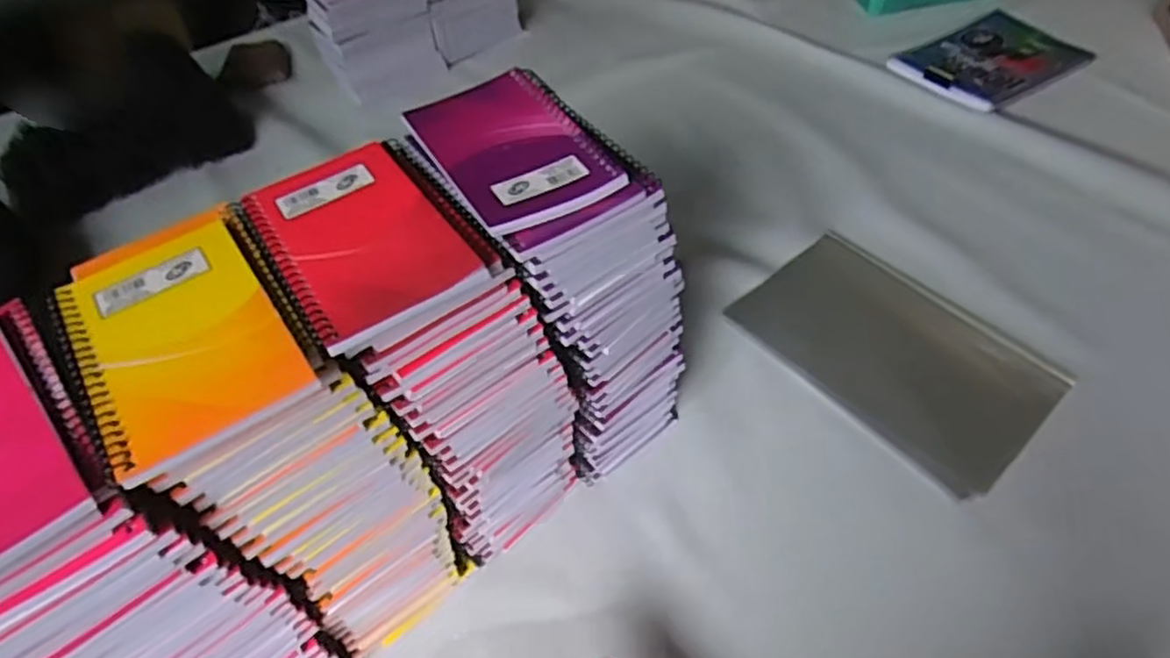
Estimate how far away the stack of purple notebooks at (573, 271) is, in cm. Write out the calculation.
Edge pixels: (489, 80), (670, 426)
Physical size ≈ 27.8 cm
Size in the image = √((670 - 489)² + (426 - 80)²) = 390 px
Focal length ≈ 700 px
Depth = focal length × physical size / size in the image = 700 × 27.8 / 390 = 49.9 cm
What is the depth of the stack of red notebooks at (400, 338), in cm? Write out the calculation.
Edge pixels: (304, 169), (553, 507)
Physical size ≈ 27.7 cm
Size in the image = √((553 - 304)² + (507 - 169)²) = 420 px
Depth = focal length × physical size / size in the image = 700 × 27.7 / 420 = 46.2 cm
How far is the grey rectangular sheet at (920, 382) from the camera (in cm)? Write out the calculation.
Edge pixels: (787, 262), (1025, 447)
Physical size ≈ 27.3 cm
Size in the image = √((1025 - 787)² + (447 - 262)²) = 301 px
Depth = focal length × physical size / size in the image = 700 × 27.3 / 301 = 63.5 cm
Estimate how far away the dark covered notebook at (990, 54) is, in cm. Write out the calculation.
Edge pixels: (887, 65), (1095, 54)
Physical size ≈ 27.3 cm
Size in the image = √((1095 - 887)² + (65 - 54)²) = 208 px
Depth = focal length × physical size / size in the image = 700 × 27.3 / 208 = 91.9 cm
